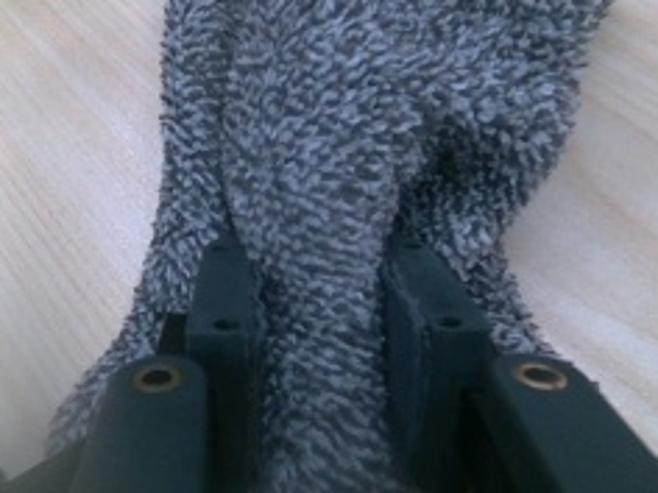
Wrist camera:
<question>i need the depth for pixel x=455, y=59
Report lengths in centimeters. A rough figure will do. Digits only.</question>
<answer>9</answer>
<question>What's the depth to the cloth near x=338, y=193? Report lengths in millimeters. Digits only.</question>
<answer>91</answer>
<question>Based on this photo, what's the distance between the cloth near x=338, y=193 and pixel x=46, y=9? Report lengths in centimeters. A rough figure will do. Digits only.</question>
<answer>12</answer>
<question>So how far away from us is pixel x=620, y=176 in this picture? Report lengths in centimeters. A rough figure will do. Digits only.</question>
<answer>13</answer>
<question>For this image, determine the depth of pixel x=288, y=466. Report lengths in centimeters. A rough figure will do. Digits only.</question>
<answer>8</answer>
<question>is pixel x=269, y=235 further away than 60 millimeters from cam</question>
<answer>yep</answer>
